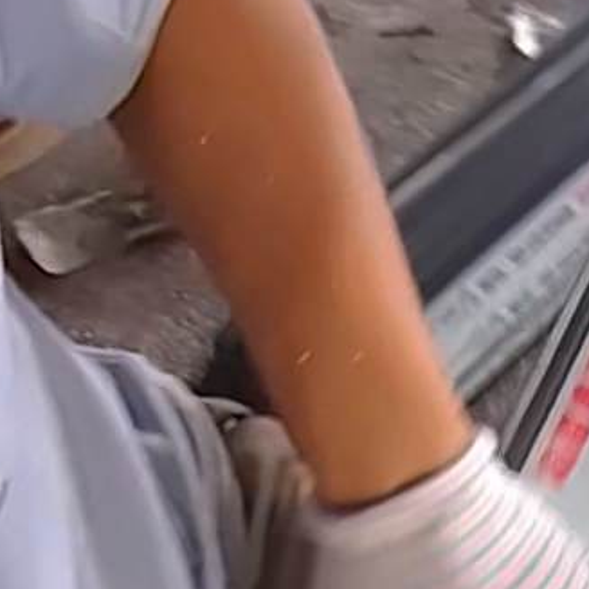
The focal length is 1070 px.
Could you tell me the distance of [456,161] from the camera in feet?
3.684

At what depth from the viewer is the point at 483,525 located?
0.366m

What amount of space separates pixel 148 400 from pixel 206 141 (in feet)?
0.568

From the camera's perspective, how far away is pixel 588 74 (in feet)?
3.761

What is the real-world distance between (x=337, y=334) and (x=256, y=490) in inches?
6.38

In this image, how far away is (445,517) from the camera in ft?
1.189

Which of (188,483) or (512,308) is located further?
(512,308)

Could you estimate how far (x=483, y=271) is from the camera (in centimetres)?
97.2

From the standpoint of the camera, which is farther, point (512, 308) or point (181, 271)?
point (181, 271)

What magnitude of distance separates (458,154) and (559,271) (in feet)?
0.768

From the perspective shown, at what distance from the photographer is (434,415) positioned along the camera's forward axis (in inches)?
14.58

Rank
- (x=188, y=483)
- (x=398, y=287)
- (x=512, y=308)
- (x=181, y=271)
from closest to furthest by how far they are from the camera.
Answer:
(x=398, y=287) → (x=188, y=483) → (x=512, y=308) → (x=181, y=271)

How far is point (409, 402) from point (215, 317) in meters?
0.690

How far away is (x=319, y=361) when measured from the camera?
1.243ft

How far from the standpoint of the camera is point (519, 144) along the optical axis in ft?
3.664

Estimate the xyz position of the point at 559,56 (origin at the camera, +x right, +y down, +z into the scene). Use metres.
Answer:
(0.301, -0.271, 1.198)

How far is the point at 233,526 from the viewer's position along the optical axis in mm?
497

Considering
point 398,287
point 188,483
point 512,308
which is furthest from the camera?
point 512,308

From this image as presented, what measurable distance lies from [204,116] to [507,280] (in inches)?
23.97

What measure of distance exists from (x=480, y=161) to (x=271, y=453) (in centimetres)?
66.6

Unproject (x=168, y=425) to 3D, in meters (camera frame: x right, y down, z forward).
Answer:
(-0.059, 0.062, 0.517)

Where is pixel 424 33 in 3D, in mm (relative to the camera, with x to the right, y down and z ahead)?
(158, -318, 1301)
